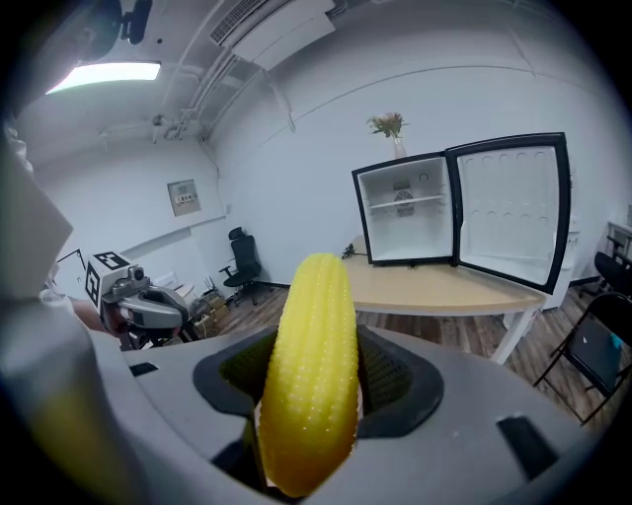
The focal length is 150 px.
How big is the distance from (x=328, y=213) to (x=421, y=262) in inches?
43.49

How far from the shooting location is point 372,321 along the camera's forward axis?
4.297 feet

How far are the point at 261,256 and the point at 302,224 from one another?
1.091 meters

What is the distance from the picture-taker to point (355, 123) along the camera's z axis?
42.77 inches

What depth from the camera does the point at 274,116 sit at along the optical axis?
140.7 cm

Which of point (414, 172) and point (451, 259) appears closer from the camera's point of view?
point (451, 259)

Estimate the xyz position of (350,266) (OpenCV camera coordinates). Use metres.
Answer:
(0.191, 0.086, 0.846)

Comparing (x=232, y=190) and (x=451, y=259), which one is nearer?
(x=451, y=259)

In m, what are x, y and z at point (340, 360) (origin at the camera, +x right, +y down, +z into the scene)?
(0.014, 0.066, 0.079)

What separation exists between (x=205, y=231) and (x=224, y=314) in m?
1.410

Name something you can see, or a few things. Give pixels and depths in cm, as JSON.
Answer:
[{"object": "corn", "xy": [312, 364], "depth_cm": 7.3}]

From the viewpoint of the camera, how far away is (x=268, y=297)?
2.264 metres

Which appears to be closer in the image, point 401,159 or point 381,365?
point 381,365

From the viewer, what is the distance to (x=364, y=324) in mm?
1305

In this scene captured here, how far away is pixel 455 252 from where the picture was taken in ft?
1.637

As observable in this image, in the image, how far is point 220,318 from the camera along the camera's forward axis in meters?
1.959

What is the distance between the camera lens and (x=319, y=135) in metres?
1.281

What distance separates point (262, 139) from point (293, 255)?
5.324ft
